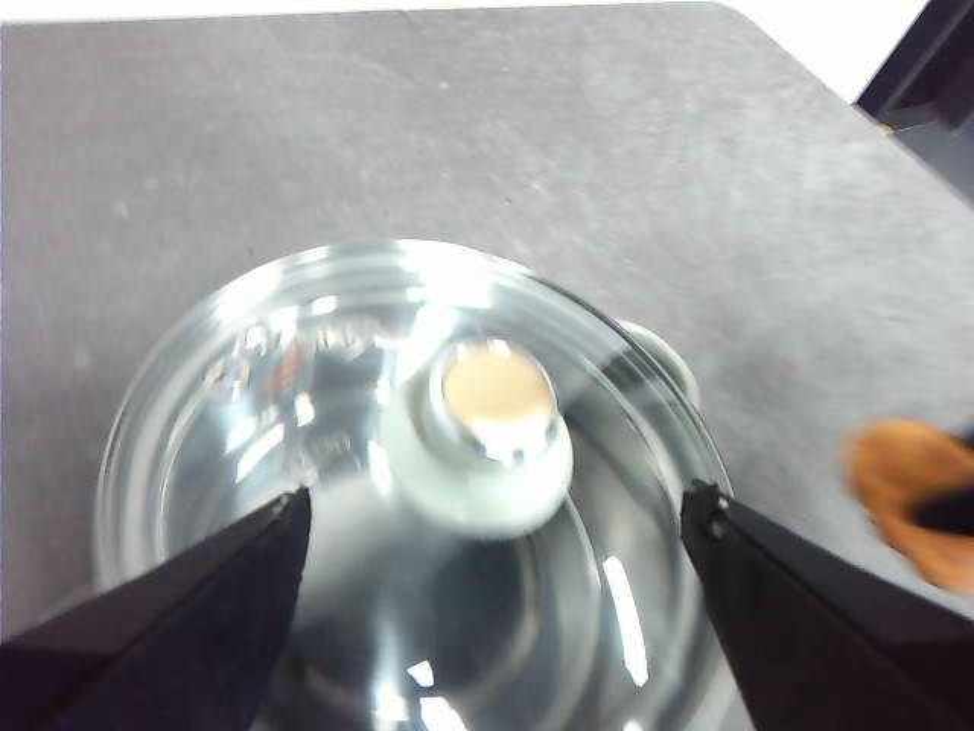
Input: How much does the wrist need to advance for the fingertips to be even with the lid? Roughly is fine.
Output: ~8 cm.
Input: Would the tool's pointing direction hit within 2 cm of the lid?
Output: Nope.
